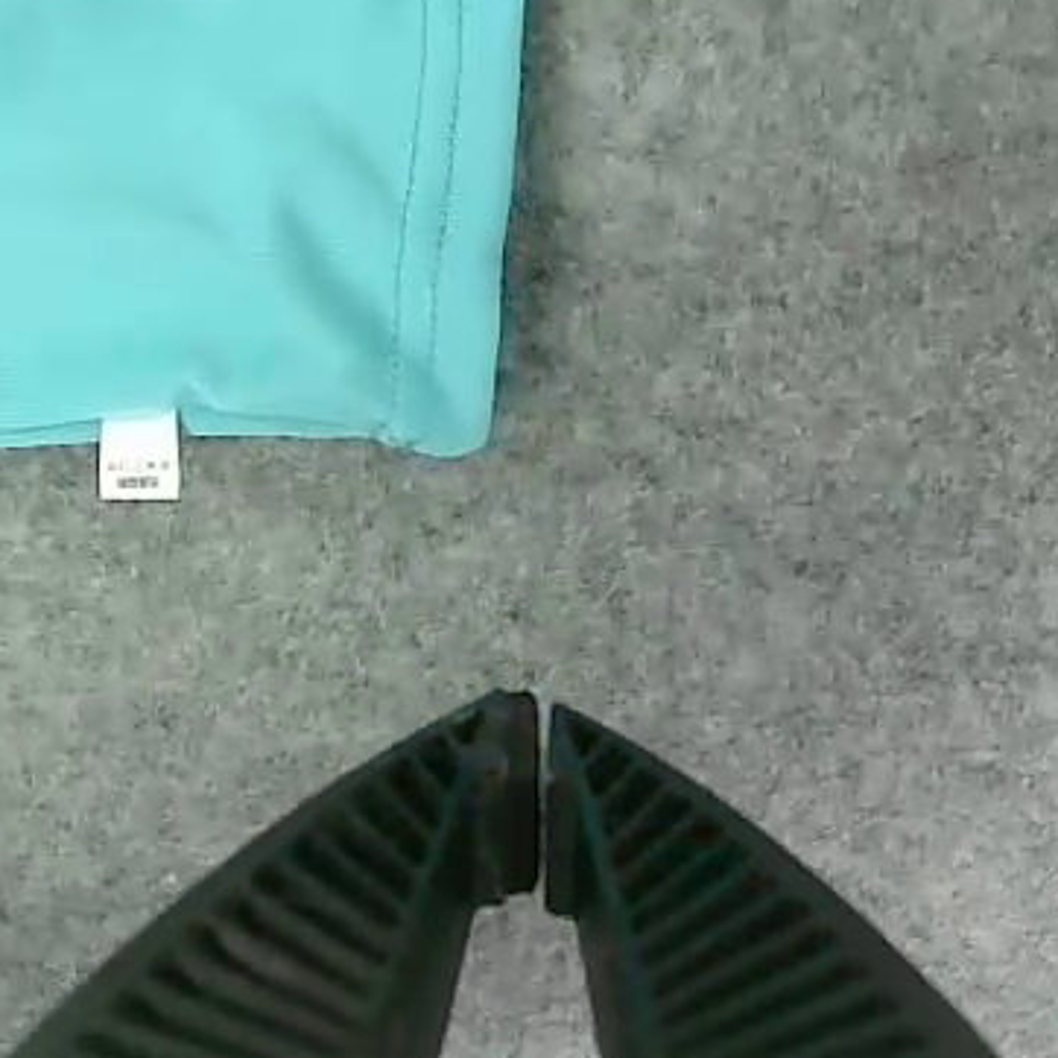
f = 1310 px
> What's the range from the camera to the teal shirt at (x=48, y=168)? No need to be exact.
23cm.
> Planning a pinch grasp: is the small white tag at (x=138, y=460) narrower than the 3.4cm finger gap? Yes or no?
Yes.
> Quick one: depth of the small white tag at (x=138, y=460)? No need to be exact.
24cm.
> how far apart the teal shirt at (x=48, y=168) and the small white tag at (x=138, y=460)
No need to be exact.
5cm.
